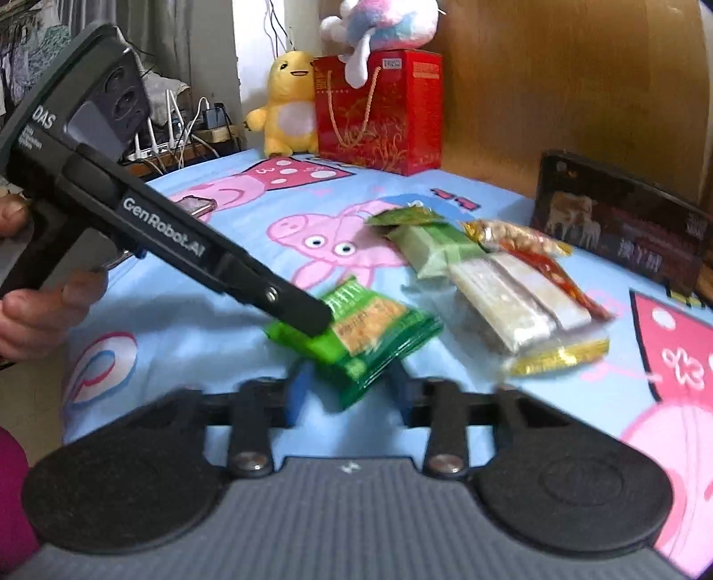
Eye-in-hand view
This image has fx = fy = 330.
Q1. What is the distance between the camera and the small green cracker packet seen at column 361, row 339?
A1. Estimated at 14.5 centimetres.

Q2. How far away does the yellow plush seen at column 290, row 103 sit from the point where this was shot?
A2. The depth is 54.3 centimetres.

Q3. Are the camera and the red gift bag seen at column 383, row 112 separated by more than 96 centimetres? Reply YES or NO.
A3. NO

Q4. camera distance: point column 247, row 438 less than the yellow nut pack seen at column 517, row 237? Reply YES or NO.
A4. YES

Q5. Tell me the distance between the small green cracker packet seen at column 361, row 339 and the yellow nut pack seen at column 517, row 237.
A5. Close to 16.5 centimetres.

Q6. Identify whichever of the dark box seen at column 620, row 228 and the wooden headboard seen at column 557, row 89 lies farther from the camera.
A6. The wooden headboard is more distant.

